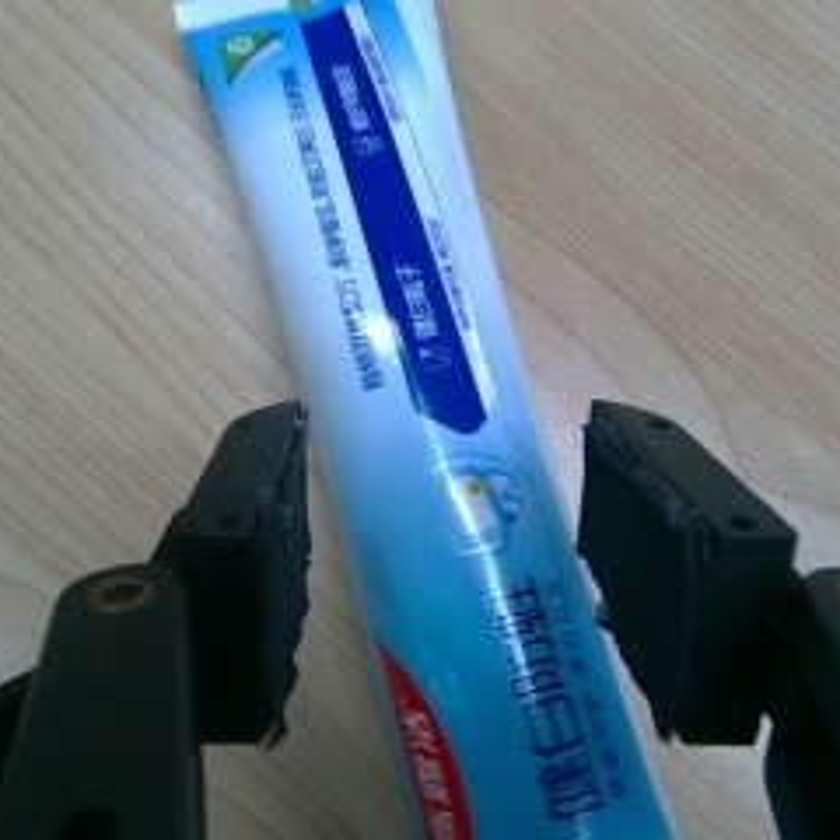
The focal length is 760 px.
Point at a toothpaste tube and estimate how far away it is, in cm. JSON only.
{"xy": [323, 71], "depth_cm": 15.6}
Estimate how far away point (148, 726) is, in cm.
5.4
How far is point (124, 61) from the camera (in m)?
0.185
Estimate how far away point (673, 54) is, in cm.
17.6
